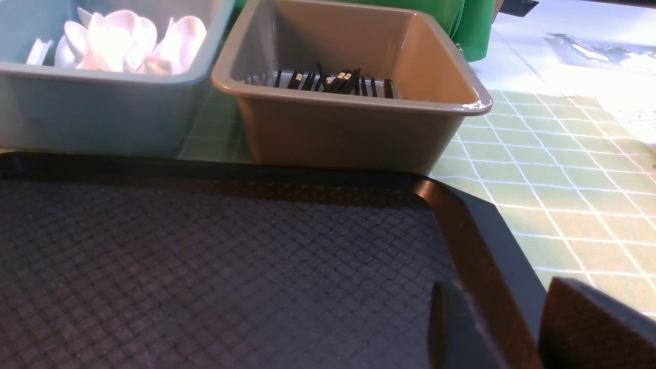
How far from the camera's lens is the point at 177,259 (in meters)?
0.323

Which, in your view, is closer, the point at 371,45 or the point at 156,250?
the point at 156,250

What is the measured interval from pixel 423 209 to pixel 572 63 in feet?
1.759

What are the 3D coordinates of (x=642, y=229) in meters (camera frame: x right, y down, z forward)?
(0.257, 0.030, 0.392)

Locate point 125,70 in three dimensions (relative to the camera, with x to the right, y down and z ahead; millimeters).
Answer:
(-212, -124, 471)

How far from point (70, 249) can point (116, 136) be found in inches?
4.60

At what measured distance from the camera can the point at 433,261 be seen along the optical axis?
334 mm

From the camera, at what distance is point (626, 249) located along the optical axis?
14.50 inches

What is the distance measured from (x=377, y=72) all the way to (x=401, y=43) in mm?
47

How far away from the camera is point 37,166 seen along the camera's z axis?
15.10 inches

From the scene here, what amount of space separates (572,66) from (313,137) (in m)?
0.552

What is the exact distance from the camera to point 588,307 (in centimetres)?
9.0

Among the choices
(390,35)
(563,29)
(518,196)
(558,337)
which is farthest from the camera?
(563,29)

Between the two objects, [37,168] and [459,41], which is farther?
[459,41]

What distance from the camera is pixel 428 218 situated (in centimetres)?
37.4

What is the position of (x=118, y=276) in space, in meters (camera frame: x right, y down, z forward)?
(-0.143, 0.054, 0.307)

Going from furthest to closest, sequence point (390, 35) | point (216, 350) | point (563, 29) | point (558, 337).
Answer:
1. point (563, 29)
2. point (390, 35)
3. point (216, 350)
4. point (558, 337)

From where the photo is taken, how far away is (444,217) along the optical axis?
36.8cm

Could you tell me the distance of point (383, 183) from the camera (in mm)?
401

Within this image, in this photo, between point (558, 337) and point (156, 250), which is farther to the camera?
point (156, 250)

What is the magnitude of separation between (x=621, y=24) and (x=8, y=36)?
1094mm

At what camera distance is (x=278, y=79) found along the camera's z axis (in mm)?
598

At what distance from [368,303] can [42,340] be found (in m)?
0.191
